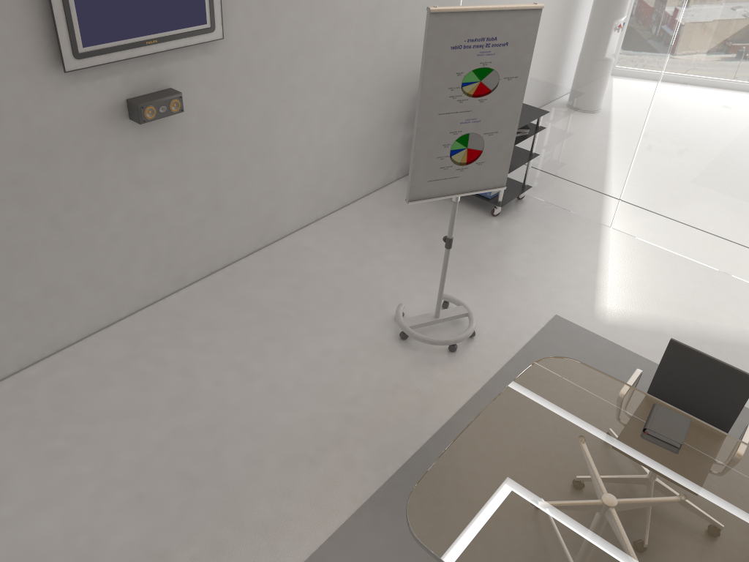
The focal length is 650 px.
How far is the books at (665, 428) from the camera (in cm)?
284.0
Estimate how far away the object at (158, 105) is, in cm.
374.3
